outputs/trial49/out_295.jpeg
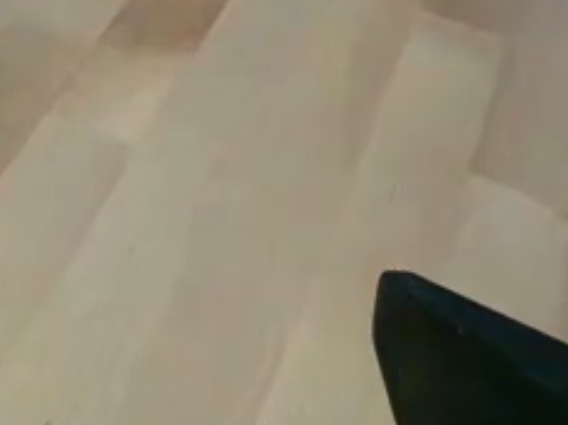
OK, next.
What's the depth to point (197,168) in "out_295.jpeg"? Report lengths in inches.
14.2
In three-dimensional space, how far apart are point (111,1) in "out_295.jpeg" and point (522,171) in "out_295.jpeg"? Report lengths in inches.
8.6
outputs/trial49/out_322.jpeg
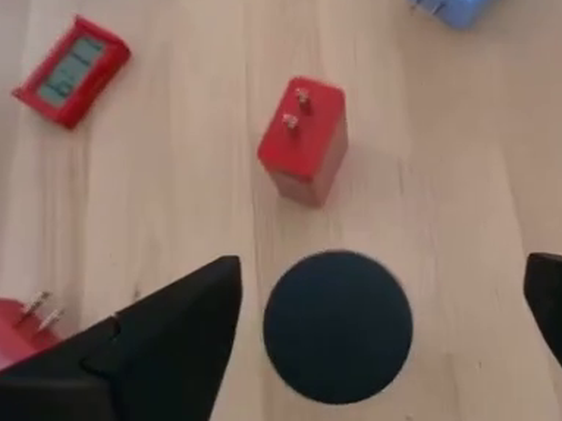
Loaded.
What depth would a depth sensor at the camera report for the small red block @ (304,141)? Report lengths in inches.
8.5
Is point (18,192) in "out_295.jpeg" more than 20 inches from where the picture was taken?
No.
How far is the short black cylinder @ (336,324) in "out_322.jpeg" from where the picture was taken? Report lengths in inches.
5.7
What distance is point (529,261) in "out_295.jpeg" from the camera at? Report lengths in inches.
14.6
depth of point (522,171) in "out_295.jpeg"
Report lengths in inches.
15.7
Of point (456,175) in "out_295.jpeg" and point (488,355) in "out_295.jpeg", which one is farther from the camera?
point (456,175) in "out_295.jpeg"
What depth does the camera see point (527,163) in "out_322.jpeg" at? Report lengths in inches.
9.8
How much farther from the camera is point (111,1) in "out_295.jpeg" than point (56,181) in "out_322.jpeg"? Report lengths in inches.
4.7
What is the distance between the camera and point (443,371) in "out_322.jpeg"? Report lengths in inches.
9.0
